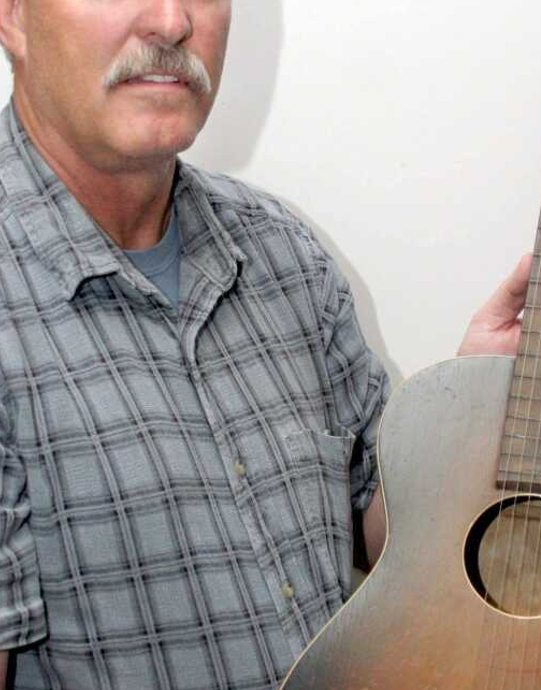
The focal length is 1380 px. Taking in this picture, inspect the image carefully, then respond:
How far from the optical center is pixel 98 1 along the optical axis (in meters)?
1.27

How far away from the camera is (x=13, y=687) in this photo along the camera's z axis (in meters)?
1.21

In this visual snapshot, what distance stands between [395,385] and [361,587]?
25.6 inches

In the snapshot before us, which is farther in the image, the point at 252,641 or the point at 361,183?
the point at 361,183

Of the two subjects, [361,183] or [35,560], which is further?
[361,183]

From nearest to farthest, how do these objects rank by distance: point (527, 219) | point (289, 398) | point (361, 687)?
1. point (361, 687)
2. point (289, 398)
3. point (527, 219)

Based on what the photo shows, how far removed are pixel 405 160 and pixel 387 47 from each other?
14cm

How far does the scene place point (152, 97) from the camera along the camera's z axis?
127 centimetres

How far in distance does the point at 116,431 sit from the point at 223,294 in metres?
0.22

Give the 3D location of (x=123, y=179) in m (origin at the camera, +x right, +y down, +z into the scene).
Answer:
(-0.14, -0.16, 1.33)

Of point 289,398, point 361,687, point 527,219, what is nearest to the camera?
point 361,687

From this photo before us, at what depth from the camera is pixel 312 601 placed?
1314 millimetres

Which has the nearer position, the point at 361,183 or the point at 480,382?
the point at 480,382

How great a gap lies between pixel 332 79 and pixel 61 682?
89 cm

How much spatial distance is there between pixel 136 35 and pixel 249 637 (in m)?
0.56

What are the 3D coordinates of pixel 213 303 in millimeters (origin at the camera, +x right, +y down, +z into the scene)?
(-55, -40, 1357)

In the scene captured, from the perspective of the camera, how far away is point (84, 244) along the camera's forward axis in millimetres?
1270

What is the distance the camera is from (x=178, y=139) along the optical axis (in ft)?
4.24

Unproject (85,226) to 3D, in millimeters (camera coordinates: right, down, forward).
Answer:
(-170, -109, 1279)

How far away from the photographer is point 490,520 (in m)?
1.22

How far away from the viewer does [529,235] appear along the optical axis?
69.1 inches

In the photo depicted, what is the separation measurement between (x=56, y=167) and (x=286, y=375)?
0.30 meters

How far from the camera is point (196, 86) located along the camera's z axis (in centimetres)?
130
